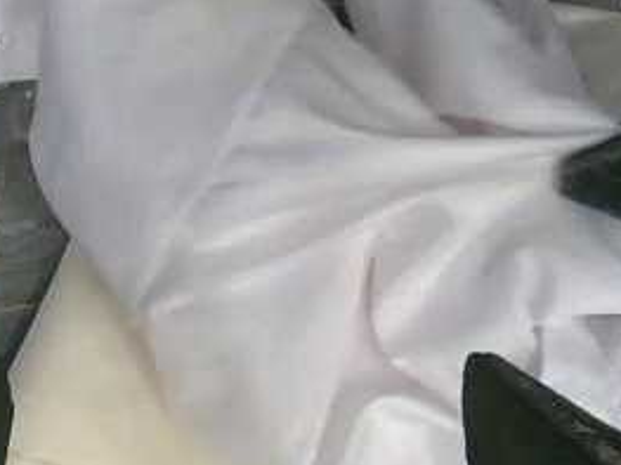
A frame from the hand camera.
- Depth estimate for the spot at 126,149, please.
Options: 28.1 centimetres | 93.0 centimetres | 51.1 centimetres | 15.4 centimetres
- 28.1 centimetres
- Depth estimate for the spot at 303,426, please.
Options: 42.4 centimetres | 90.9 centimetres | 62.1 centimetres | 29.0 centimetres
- 29.0 centimetres
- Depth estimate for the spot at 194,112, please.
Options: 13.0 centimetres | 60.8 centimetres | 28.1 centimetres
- 28.1 centimetres
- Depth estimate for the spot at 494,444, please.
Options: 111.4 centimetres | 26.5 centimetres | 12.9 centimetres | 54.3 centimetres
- 12.9 centimetres
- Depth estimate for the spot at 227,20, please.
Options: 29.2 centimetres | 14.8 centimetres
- 29.2 centimetres
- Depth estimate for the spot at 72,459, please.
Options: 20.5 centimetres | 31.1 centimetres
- 31.1 centimetres
